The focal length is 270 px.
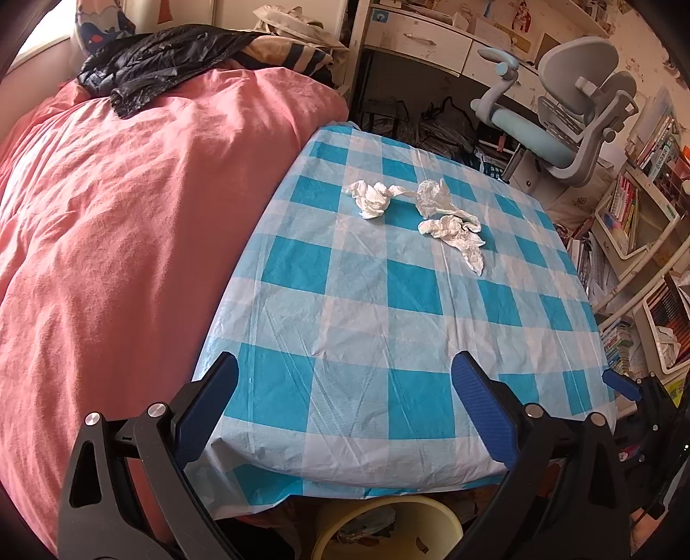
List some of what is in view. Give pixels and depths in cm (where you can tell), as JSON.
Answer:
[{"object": "blue-and-white checked cloth", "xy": [370, 310], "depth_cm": 22.6}, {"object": "black jacket", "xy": [159, 64]}, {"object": "pink cover", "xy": [129, 223], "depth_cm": 17.4}, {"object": "yellow bin", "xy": [388, 529]}]

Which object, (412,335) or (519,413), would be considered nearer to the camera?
(519,413)

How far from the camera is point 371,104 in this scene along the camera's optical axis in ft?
4.196

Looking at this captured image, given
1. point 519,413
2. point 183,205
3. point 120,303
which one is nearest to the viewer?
point 519,413

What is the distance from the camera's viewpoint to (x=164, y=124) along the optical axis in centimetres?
28.1

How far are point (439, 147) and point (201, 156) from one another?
54.20 inches

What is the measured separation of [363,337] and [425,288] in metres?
0.088

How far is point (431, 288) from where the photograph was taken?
255 millimetres

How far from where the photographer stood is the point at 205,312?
0.197m

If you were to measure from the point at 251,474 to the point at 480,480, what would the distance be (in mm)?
189

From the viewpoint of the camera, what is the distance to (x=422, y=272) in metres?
0.266

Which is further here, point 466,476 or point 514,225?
point 514,225

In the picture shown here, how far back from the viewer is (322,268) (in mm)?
243

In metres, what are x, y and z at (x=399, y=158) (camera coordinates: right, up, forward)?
(0.097, 0.209, 0.414)

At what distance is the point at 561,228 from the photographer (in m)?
0.792

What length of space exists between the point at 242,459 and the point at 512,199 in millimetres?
570

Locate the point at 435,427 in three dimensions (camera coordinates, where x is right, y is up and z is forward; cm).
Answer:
(6.9, -11.1, 16.8)

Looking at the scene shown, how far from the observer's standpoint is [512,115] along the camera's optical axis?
56.3cm
